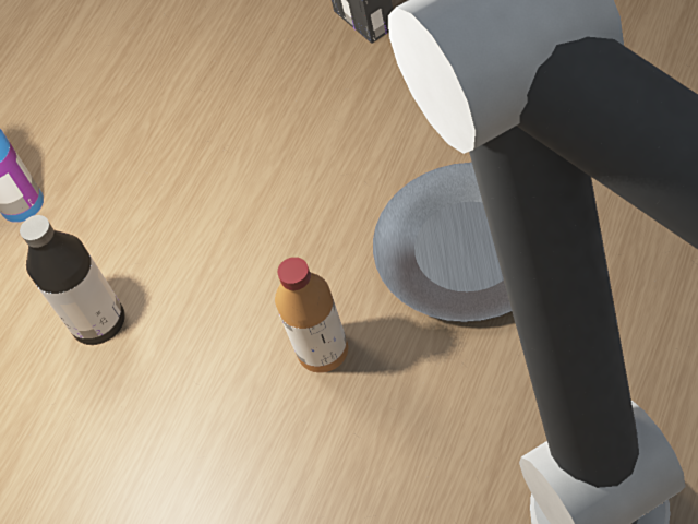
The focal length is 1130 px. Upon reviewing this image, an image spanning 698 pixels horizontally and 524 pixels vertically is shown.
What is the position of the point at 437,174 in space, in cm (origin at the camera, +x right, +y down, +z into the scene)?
(10.1, -10.0, 128.6)

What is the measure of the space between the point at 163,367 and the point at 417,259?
30.0 cm

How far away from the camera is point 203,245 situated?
4.288ft

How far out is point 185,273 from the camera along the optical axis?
128.9cm

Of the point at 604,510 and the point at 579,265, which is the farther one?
the point at 604,510

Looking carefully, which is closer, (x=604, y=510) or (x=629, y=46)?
(x=604, y=510)

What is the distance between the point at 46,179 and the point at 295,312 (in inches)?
18.48

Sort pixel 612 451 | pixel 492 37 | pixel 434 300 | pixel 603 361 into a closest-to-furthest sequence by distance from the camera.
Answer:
pixel 492 37
pixel 603 361
pixel 612 451
pixel 434 300

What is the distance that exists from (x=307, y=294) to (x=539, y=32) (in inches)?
20.01

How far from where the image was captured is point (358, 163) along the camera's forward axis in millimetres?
1336

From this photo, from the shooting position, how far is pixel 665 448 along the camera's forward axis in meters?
0.931

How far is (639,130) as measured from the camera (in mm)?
621

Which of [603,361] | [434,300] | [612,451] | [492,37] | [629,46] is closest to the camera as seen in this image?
[492,37]

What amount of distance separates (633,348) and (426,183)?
0.981 ft

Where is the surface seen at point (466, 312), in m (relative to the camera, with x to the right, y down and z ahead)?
(0.122, 0.053, 1.182)

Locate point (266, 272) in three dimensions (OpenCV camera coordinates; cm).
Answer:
(-9.2, 1.2, 127.1)

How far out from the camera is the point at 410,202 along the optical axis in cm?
127.5

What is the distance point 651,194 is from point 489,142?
10.5cm

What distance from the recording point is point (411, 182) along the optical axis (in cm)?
128.4

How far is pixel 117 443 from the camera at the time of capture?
1.182 m

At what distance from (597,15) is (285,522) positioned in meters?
0.643

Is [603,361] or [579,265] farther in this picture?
[603,361]

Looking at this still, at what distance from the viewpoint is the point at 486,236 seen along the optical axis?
1244 millimetres
